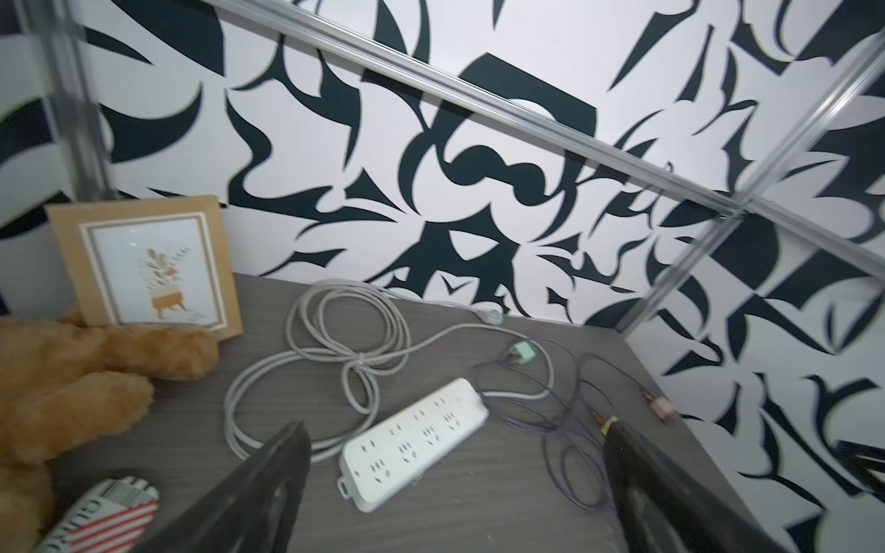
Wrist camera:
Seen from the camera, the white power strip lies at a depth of fifteen inches.
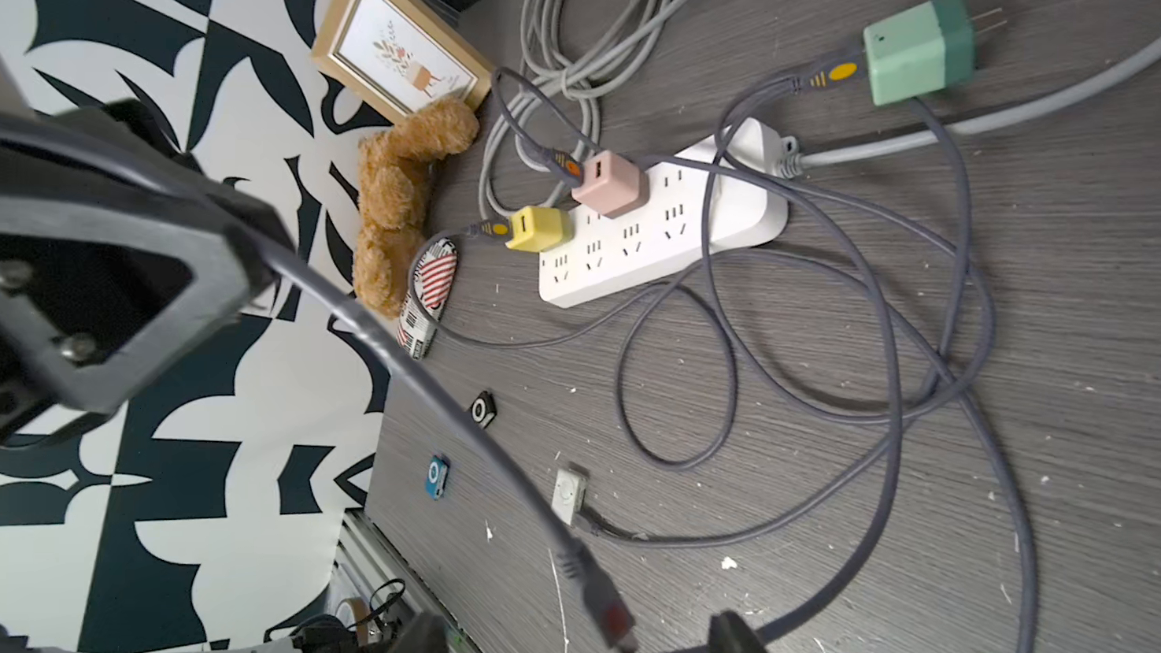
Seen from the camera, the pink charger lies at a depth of fifteen inches.
